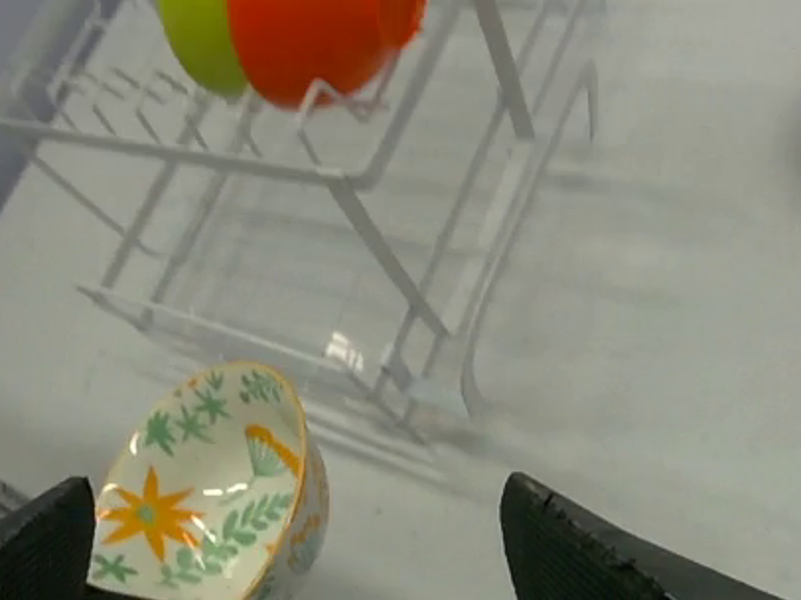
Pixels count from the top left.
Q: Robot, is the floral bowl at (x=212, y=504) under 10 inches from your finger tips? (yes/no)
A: yes
